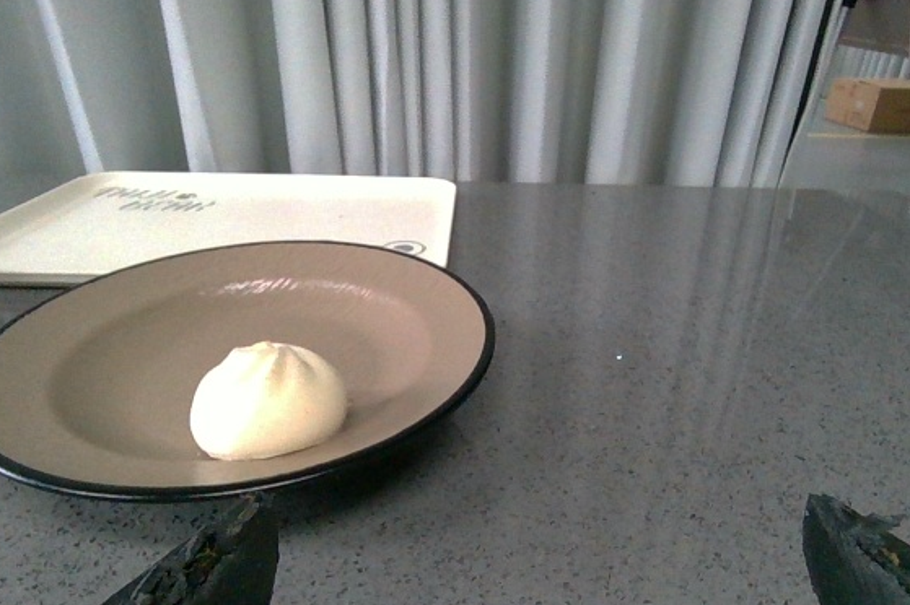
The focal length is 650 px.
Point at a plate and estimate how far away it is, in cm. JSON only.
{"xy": [74, 400], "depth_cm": 27.2}
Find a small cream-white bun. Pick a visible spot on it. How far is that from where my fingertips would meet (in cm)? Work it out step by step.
Where the fingertips would meet: at (525, 513), depth ≈ 10.0 cm
Small cream-white bun: at (272, 400), depth ≈ 22.6 cm
Ahead = object depth − fingertip depth = 22.6 − 10.0 = 12.6 cm
Right of the fingertips ≈ -7.8 cm
Down from the fingertips ≈ -1.1 cm
Straight-line distance = √(ahead² + right² + down²) = √(12.6² + (-7.8)² + (-1.1)²) = 14.9 cm
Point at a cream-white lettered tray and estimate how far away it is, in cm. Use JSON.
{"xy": [106, 221], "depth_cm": 57.8}
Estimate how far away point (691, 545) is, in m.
0.251
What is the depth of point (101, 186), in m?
0.671
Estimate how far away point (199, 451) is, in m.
0.272
